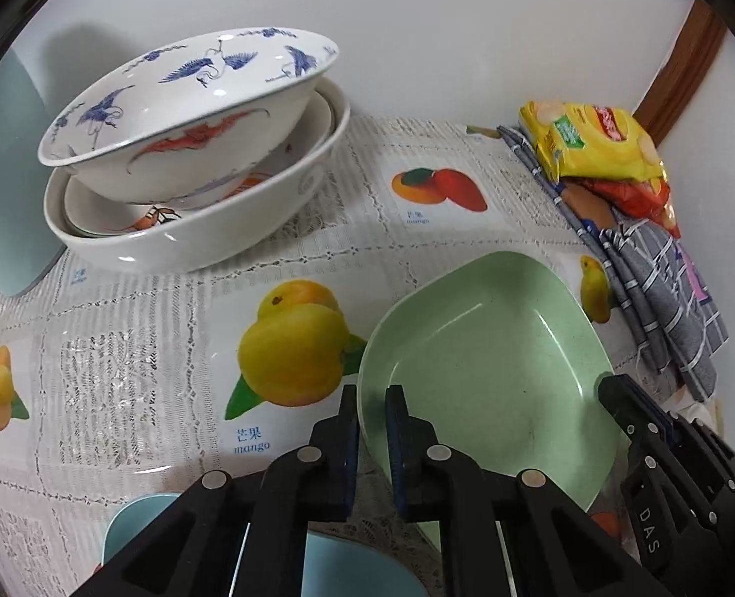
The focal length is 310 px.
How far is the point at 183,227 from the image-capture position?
0.098m

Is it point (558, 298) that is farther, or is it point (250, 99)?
point (558, 298)

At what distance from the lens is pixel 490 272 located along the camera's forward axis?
6.16 inches

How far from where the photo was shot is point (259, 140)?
120mm

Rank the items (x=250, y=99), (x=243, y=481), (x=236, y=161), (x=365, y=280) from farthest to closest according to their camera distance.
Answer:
(x=365, y=280) > (x=236, y=161) > (x=250, y=99) > (x=243, y=481)

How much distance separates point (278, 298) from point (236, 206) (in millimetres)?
60

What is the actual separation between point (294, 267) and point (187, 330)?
69 mm

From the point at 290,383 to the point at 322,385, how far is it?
0.050 feet

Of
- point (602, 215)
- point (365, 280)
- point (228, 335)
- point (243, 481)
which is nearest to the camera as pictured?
point (243, 481)

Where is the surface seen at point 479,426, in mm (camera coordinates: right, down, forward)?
(58, 66, 142)

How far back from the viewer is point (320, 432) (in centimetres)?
8.9

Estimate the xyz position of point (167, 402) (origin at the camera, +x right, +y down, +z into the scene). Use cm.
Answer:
(-10.0, 5.0, 12.2)

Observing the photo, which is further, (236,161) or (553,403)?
(553,403)

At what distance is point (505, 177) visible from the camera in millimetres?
267

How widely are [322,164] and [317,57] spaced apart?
0.269ft

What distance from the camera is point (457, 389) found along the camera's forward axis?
5.78 inches

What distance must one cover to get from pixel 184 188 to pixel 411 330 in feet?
0.401

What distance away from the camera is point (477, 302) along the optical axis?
6.32 inches

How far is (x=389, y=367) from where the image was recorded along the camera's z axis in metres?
0.137

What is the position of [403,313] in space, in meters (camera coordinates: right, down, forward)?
(0.016, 0.007, 0.135)

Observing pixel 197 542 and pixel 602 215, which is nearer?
pixel 197 542

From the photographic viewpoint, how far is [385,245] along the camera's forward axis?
18.9 centimetres

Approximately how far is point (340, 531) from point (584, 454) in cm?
14.0
